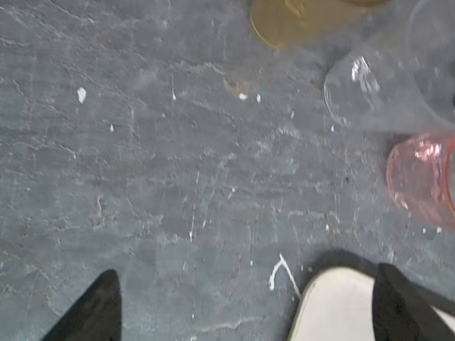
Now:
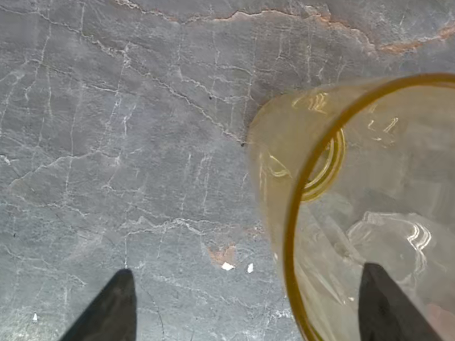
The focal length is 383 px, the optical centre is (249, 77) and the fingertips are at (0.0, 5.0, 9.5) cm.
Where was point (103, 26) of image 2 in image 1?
out of view
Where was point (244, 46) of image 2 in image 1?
out of view
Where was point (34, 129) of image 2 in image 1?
[109, 1]
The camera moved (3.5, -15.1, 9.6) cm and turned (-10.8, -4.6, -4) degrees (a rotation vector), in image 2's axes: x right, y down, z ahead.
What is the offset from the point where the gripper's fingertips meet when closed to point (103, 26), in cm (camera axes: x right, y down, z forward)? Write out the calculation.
Same point in image 1: out of view, so can't triangulate
Estimated depth ~ 21.7 cm
Right of the camera ~ -8.3 cm
Down from the camera ~ -2.7 cm
From the fingertips = (right, down, depth) - fingertips = (-8.3, -2.7, 21.7) - (0.0, 5.0, 9.5) = (-8.3, -7.7, 12.2) cm
Between the fingers? no
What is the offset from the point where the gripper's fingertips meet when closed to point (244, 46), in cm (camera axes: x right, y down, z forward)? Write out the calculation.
Same point in image 1: out of view, so can't triangulate
Estimated depth ~ 23.0 cm
Right of the camera = (x - centre x) * depth / focal length = (244 - 249) * 23.0 / 383 = -0.3 cm
Down from the camera = (y - centre y) * depth / focal length = (46 - 77) * 23.0 / 383 = -1.9 cm
From the fingertips = (right, down, depth) - fingertips = (-0.3, -1.9, 23.0) - (0.0, 5.0, 9.5) = (-0.3, -6.9, 13.5) cm
Between the fingers? no
